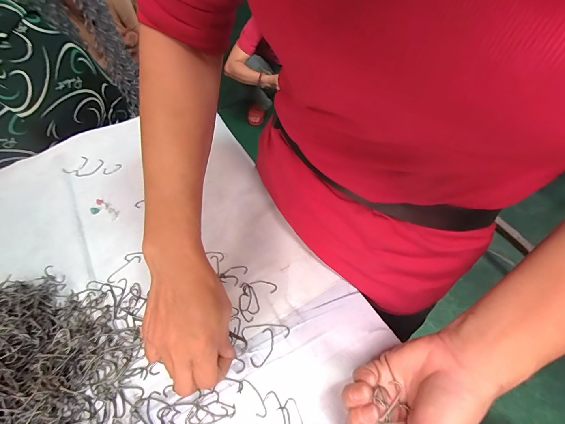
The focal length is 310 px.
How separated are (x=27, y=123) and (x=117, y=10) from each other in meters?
1.402

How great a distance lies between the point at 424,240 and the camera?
29.0cm

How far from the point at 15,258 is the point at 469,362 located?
0.501m

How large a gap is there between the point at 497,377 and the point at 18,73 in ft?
2.509

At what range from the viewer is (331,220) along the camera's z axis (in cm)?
30.4

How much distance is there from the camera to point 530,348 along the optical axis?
212mm

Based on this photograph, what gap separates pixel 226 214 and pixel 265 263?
0.287 feet

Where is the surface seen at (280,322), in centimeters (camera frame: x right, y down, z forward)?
(-0.2, 11.7, 32.3)

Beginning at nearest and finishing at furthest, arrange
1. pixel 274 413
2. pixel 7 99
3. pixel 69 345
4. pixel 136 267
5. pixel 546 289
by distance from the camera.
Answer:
pixel 546 289
pixel 274 413
pixel 69 345
pixel 136 267
pixel 7 99

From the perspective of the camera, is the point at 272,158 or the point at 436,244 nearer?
the point at 436,244

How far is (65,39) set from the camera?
23.31 inches

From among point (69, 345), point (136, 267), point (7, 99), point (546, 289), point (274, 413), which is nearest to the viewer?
point (546, 289)

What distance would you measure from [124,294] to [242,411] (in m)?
0.185

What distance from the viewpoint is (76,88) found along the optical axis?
59.1 centimetres

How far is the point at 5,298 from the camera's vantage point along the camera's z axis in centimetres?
30.9

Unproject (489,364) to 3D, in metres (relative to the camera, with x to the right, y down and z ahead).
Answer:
(0.142, 0.105, 0.214)

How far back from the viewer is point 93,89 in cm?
62.8

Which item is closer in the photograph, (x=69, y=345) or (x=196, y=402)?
(x=196, y=402)

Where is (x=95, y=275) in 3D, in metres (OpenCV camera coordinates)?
(-0.229, 0.078, 0.365)

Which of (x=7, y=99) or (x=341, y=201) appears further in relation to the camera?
(x=7, y=99)

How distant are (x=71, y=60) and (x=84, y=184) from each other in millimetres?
296

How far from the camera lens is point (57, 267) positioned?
375mm

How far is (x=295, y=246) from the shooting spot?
37.5 centimetres
